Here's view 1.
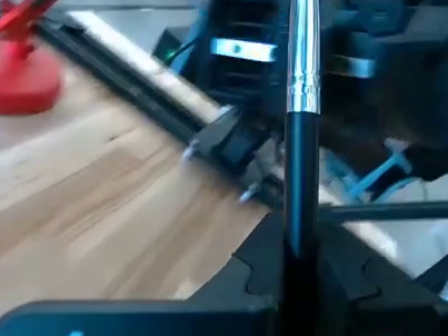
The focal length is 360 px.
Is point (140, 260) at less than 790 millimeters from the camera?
Yes
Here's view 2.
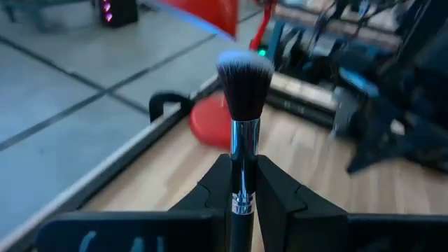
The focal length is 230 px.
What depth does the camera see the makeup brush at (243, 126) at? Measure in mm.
95
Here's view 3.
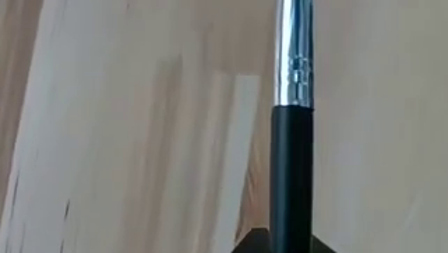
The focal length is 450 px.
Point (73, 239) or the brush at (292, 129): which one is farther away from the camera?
point (73, 239)
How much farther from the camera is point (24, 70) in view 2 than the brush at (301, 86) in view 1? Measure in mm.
2038
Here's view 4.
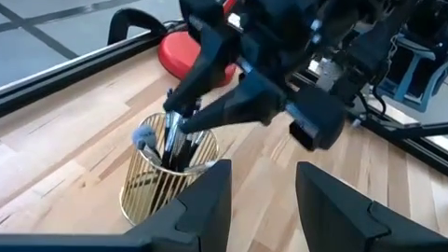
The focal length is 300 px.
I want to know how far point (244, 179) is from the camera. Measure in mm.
417
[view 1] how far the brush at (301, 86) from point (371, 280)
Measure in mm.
50
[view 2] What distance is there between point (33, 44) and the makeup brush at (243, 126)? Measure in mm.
3358
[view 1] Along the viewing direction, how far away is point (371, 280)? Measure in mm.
63
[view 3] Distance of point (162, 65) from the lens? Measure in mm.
180
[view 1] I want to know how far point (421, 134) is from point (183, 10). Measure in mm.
4447
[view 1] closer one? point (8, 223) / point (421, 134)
point (421, 134)
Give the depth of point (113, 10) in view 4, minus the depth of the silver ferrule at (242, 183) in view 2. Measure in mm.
2380
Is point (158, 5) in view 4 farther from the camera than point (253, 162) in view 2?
Yes
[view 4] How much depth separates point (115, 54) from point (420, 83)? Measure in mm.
1259
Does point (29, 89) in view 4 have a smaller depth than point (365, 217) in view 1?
Yes
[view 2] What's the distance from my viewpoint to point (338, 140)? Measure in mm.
513
